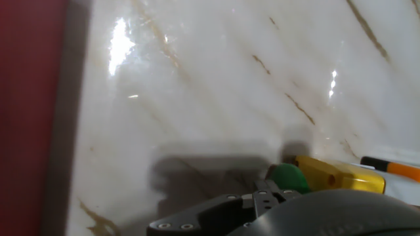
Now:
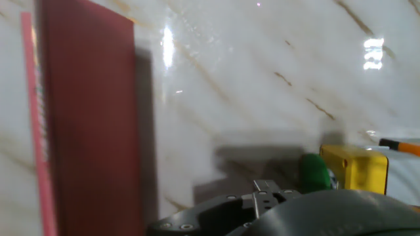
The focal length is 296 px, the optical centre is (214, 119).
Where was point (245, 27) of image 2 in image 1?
out of view
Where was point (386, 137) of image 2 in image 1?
[368, 155]
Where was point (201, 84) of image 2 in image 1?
[155, 54]
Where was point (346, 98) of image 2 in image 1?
[332, 101]
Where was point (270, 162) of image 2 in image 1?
[232, 170]
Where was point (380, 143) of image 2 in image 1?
[362, 162]
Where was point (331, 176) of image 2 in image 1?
hidden
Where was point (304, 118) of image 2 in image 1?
[281, 119]
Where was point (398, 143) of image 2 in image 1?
[387, 163]
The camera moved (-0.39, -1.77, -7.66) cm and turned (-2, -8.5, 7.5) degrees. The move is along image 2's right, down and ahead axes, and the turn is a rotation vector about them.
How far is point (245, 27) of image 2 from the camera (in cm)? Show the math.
Same point in image 1: out of view, so can't triangulate
Depth by eye ≈ 30.7 cm
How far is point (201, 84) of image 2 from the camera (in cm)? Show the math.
Same point in image 1: (155, 54)
Lens distortion: small
With the camera's turn undone = (155, 54) rotated by (2, 8.5, -7.5) degrees = (191, 50)
Parallax in y = 50 - 84 = -34 px
Pixels from centre = 50 - 119 = -69 px
Depth = (focal length · move down - pixels from centre · move ahead) / parallax = (296 · (-1.77) - (-69) · (-7.66)) / (-34) = (-523.92 - 528.54) / (-34) = -1052.46 / (-34) = 31.0 cm
